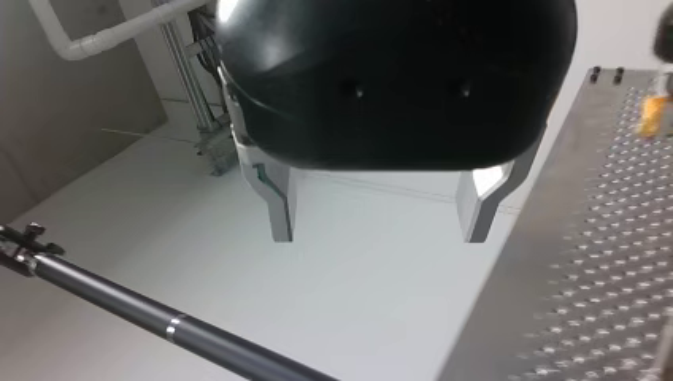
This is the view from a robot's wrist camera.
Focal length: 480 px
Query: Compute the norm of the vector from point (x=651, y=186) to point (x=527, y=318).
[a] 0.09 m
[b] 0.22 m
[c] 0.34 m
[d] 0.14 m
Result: [b] 0.22 m
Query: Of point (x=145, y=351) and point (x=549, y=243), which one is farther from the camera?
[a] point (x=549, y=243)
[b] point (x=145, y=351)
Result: [b] point (x=145, y=351)
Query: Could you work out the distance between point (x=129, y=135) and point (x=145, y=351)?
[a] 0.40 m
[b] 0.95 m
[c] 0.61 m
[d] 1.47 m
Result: [d] 1.47 m
